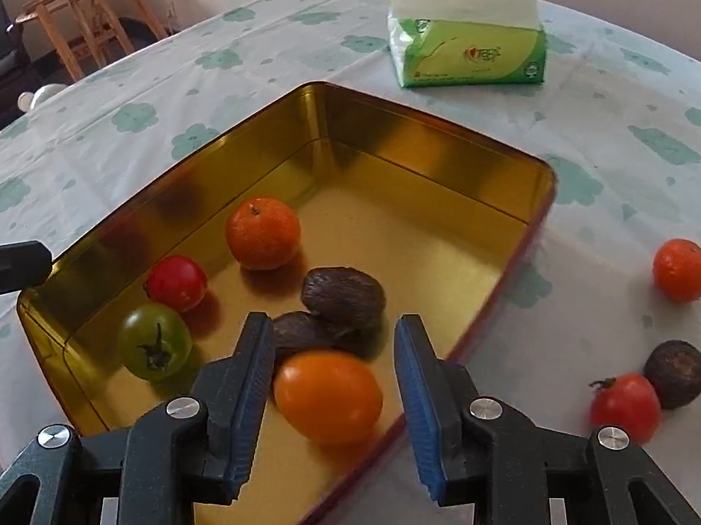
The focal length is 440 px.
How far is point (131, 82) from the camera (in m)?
0.45
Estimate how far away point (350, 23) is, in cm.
49.2
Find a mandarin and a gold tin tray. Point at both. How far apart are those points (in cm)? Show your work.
Mandarin: pixel (262, 232), depth ~ 21.9 cm
Gold tin tray: pixel (421, 229), depth ~ 24.8 cm
Difference in the image plane ~ 8.7 cm
Depth difference = 24.8 - 21.9 = 2.9 cm
Distance = sqrt(difference in the image plane**2 + depth difference**2) = sqrt(8.7**2 + 2.9**2) = 9.2 cm
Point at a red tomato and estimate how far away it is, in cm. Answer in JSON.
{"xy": [623, 407], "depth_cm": 13.4}
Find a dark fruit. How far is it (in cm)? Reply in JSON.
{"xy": [676, 372], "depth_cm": 14.2}
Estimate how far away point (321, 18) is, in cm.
51.3
